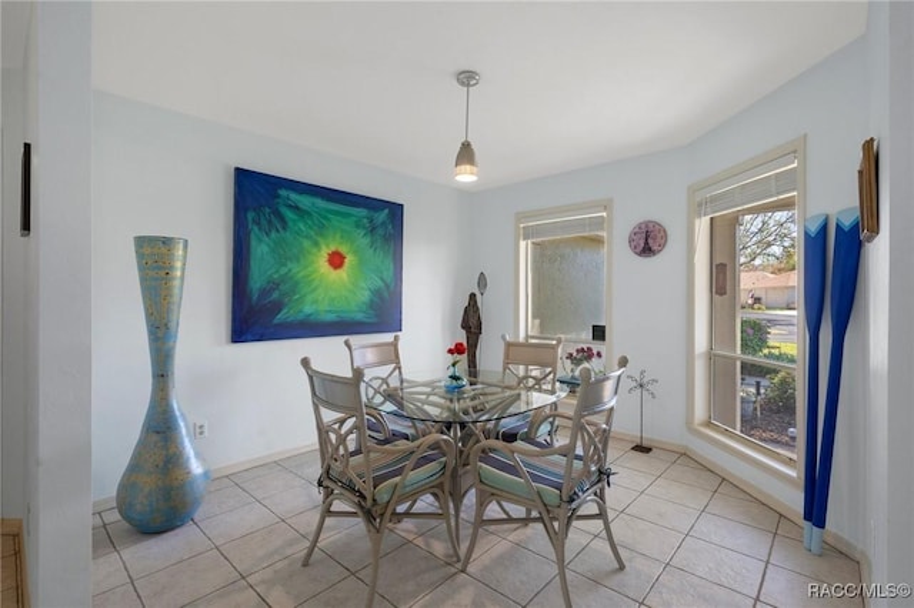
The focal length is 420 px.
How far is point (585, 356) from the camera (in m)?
3.846
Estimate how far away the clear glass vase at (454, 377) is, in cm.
257.5
